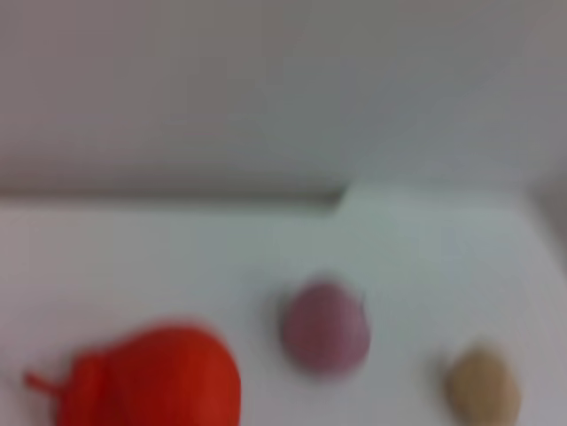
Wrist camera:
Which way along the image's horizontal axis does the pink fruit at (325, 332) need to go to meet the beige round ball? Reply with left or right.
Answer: Right
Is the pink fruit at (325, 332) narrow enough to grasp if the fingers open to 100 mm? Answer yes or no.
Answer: Yes
